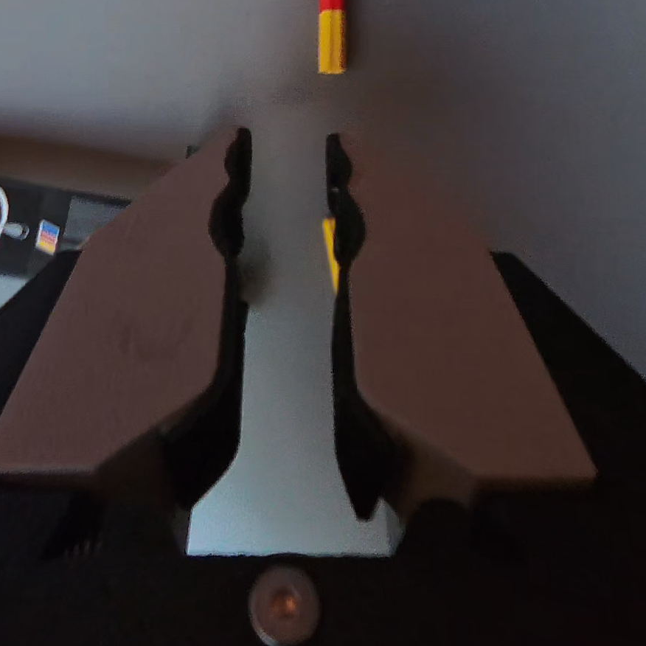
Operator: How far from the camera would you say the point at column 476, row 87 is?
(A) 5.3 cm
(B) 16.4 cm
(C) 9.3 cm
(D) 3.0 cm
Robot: B
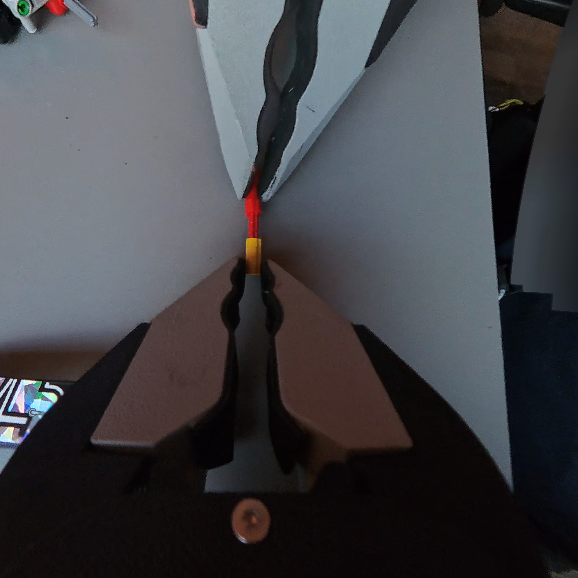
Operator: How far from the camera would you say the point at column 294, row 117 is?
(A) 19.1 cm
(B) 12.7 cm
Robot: B
